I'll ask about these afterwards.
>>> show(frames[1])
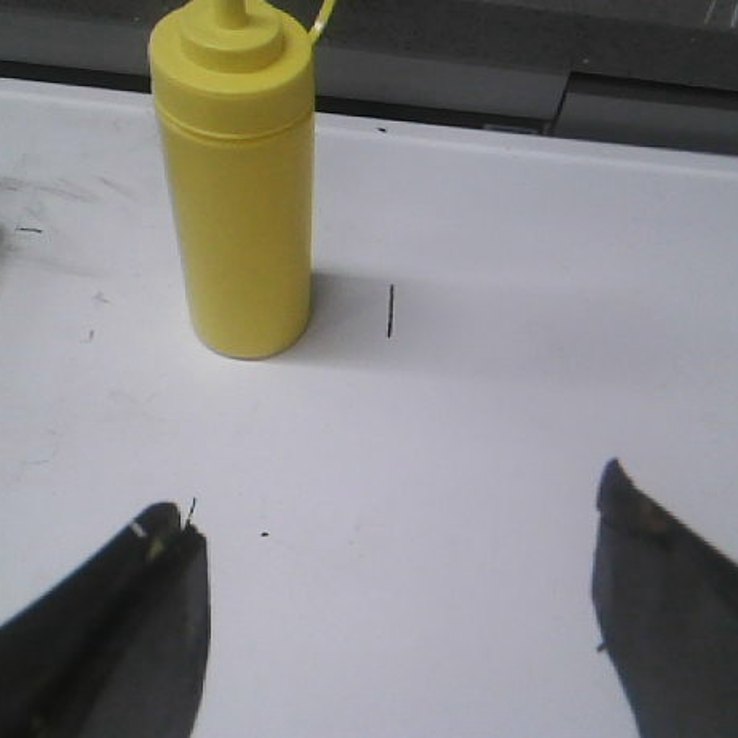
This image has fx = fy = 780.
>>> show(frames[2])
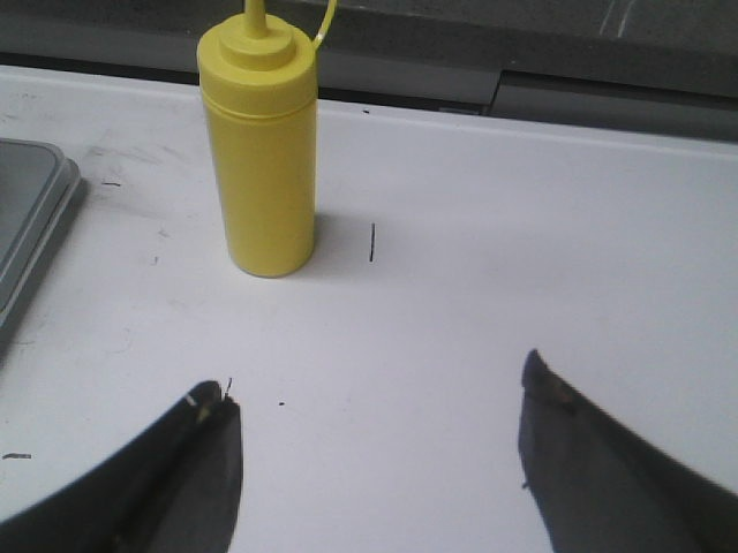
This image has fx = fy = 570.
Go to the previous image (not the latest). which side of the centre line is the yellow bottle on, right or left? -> left
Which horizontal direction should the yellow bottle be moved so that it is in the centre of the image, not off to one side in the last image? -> right
